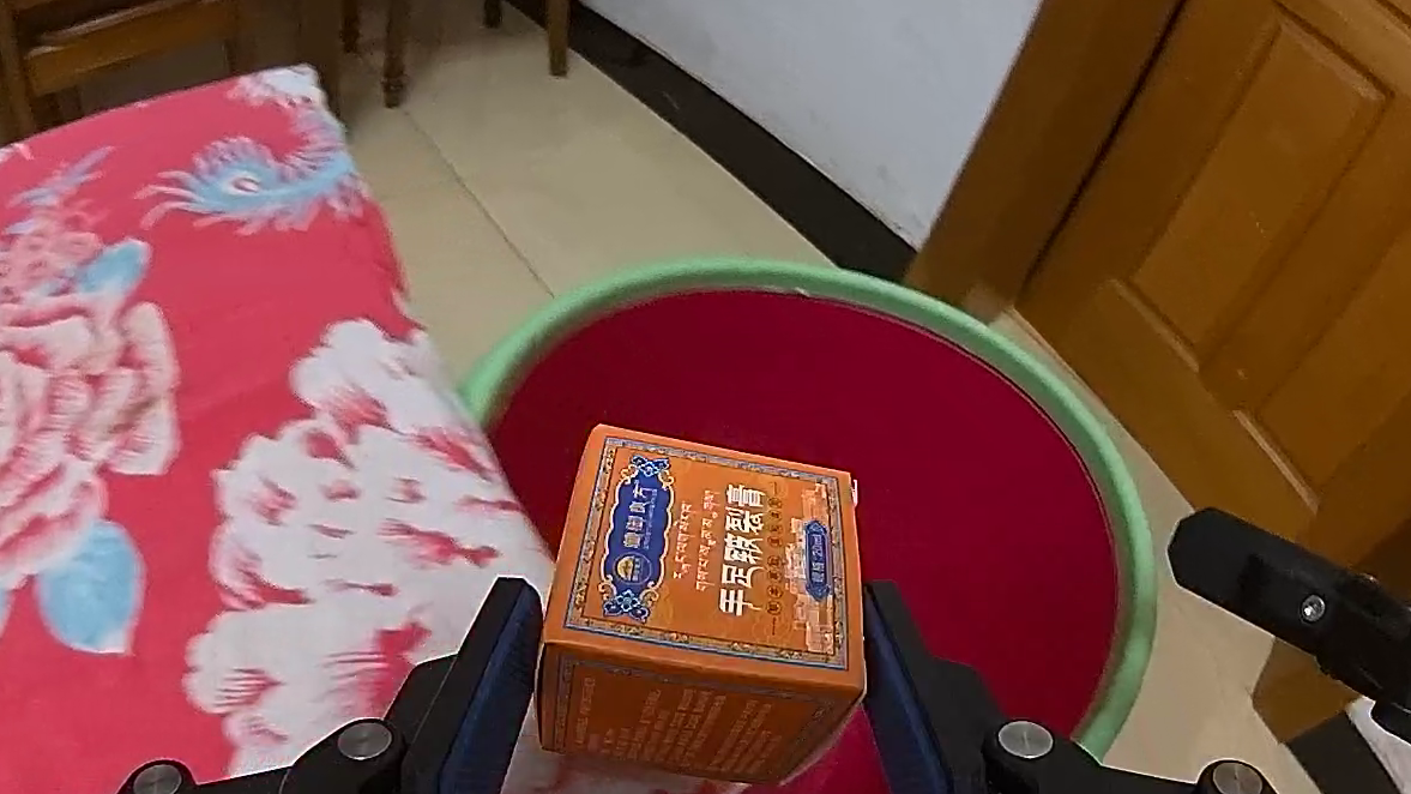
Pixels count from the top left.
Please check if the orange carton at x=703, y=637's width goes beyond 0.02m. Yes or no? Yes
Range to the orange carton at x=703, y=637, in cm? Estimated at 10.1cm.
